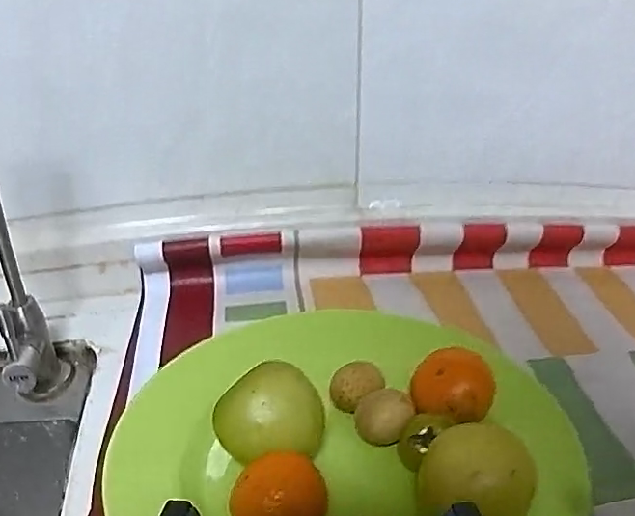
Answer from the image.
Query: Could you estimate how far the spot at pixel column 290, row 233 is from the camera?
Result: roughly 15.9 inches
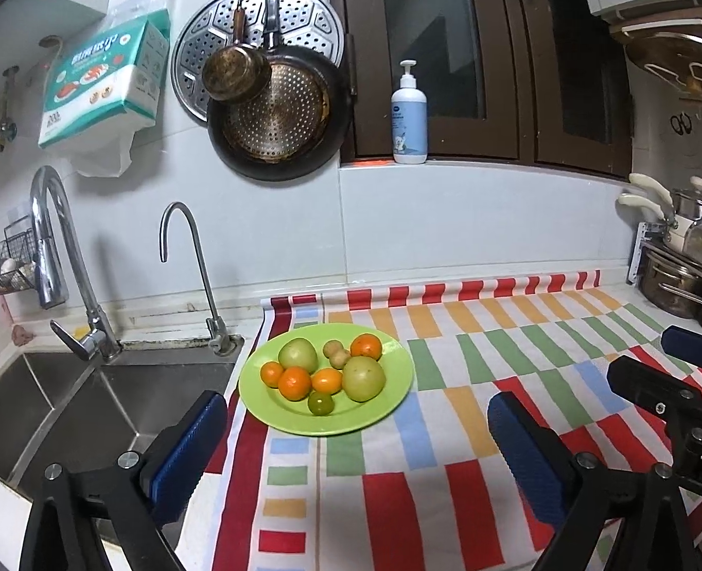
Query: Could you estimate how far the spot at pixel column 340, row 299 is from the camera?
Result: roughly 22.1 inches
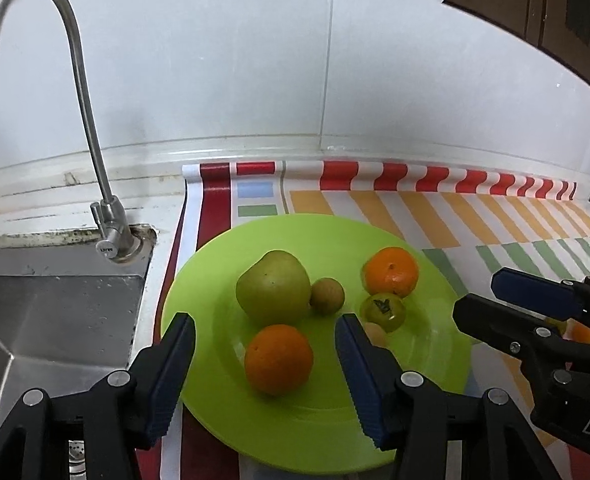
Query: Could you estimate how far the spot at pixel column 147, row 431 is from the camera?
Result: roughly 2.3 inches
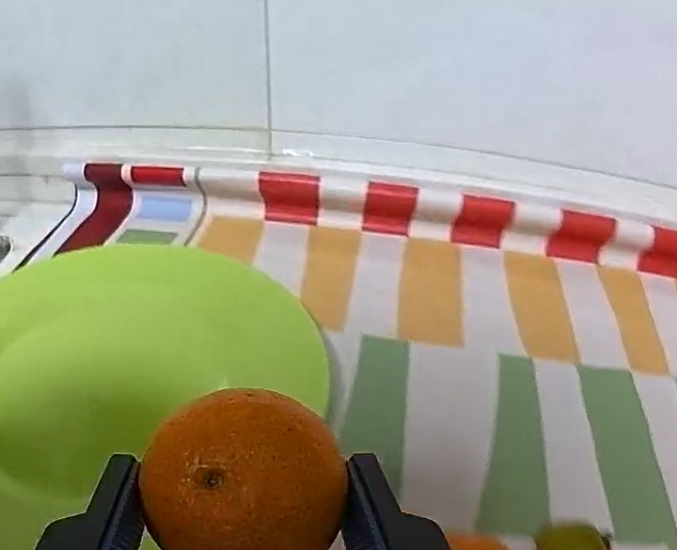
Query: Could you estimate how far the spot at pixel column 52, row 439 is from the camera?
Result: roughly 9.4 inches
